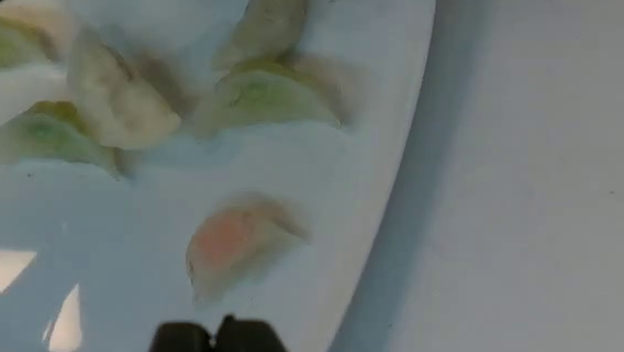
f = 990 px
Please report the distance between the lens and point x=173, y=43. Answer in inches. approximately 16.6 inches
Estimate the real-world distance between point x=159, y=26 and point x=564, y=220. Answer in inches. approximately 7.1 inches
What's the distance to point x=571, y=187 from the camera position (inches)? approximately 14.9 inches
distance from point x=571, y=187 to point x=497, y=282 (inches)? approximately 1.7 inches
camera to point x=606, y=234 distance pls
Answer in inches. approximately 14.7 inches
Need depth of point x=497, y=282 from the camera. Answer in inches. approximately 14.7 inches
